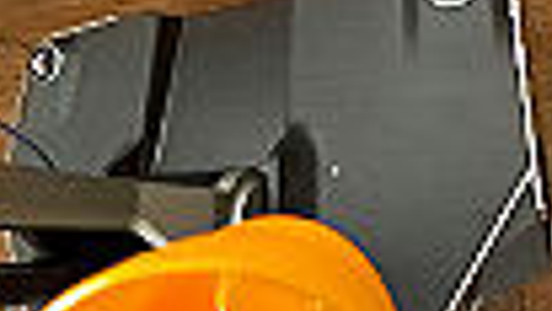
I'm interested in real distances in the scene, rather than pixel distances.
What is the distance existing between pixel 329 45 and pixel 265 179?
162 millimetres

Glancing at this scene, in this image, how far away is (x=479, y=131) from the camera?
1.364 ft

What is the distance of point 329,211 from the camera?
45.1 centimetres

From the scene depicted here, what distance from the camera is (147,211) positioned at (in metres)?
0.36

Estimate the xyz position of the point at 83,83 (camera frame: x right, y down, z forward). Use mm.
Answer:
(-253, -96, 663)

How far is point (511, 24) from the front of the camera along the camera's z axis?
430mm

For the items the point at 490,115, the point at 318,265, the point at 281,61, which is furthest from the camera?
the point at 281,61

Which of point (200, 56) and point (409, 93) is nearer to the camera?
point (409, 93)

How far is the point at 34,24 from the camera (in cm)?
101.4

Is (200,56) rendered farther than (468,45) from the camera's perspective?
Yes

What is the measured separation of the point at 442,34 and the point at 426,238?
0.20 m

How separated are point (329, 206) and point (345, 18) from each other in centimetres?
19.8

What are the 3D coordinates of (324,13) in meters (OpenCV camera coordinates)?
(0.052, -0.152, 0.514)

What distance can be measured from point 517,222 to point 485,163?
0.06 meters

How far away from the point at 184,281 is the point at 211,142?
0.42 metres

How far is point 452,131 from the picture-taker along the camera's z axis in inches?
16.75

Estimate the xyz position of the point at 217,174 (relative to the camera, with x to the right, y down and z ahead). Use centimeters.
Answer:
(-5.8, 1.9, 48.8)

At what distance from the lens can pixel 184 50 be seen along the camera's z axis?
65.2 cm

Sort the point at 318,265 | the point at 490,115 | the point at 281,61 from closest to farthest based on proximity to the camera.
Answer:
1. the point at 318,265
2. the point at 490,115
3. the point at 281,61

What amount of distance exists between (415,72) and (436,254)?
0.17 m

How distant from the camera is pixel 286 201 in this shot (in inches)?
18.13

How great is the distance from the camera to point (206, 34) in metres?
0.65

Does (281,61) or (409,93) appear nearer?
(409,93)
